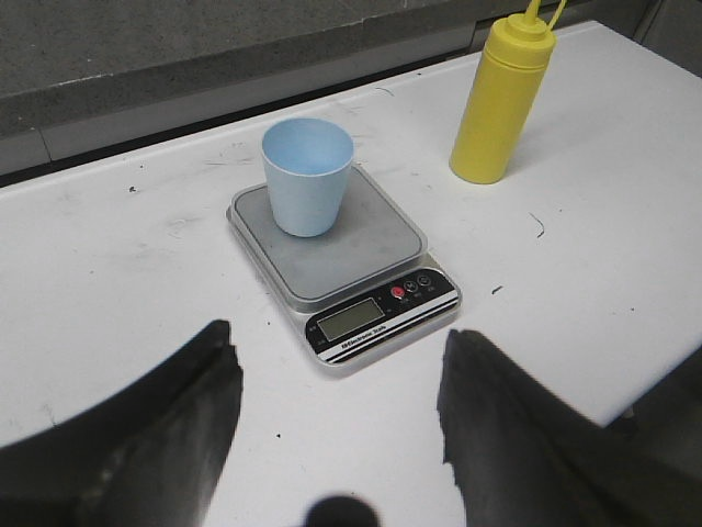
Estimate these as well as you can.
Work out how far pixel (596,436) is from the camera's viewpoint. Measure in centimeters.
Approximately 7.7 cm.
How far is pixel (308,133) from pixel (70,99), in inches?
Approximately 9.4 in.
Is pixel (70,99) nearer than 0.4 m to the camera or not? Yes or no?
No.
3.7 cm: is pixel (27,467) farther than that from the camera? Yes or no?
Yes.
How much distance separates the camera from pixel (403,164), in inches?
Approximately 24.5 in.
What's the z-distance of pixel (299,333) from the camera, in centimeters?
Approximately 43.1 cm.
